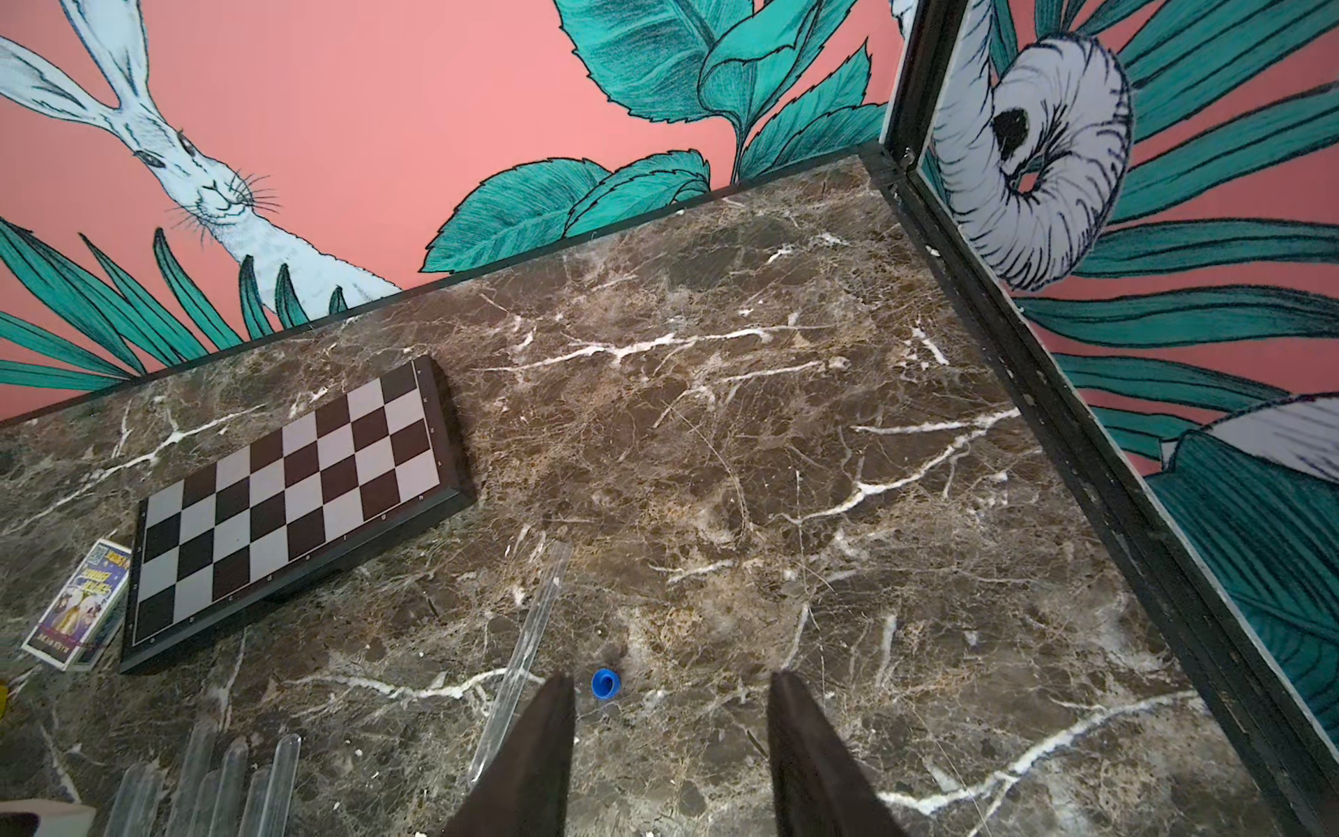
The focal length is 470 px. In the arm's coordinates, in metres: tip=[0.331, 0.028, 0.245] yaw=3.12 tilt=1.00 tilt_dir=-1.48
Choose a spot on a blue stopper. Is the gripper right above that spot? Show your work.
Blue stopper: pixel (607, 684)
Spot straight below the gripper: (731, 713)
Error right in the image ≈ -0.079 m
Error up in the image ≈ 0.015 m
Image right, in the arm's axes = (cos(yaw), sin(yaw)) = (cos(3.12), sin(3.12)) = (-1.000, 0.022)
Image up, in the arm's axes = (-sin(yaw), cos(yaw)) = (-0.022, -1.000)
Move = error right × image right + error up × image up = -0.079 × (-1.000, 0.022) + 0.015 × (-0.022, -1.000) = (0.079, -0.017) m
Goal = tip + move = (0.331, 0.028) + (0.079, -0.017) = (0.410, 0.011) m
Distance to move = √(0.079² + (-0.017)²) = 0.081 m
Lined up (within 0.02 m)? 0.081 ≥ 0.02, so no
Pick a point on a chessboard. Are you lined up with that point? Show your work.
Chessboard: pixel (309, 498)
Spot straight below the gripper: (731, 713)
Error right in the image ≈ -0.335 m
Error up in the image ≈ 0.142 m
Image right, in the arm's axes = (cos(yaw), sin(yaw)) = (cos(3.12), sin(3.12)) = (-1.000, 0.022)
Image up, in the arm's axes = (-sin(yaw), cos(yaw)) = (-0.022, -1.000)
Move = error right × image right + error up × image up = -0.335 × (-1.000, 0.022) + 0.142 × (-0.022, -1.000) = (0.332, -0.149) m
Goal = tip + move = (0.331, 0.028) + (0.332, -0.149) = (0.663, -0.121) m
Distance to move = √(0.332² + (-0.149)²) = 0.364 m
Lined up (within 0.02 m)? 0.364 ≥ 0.02, so no
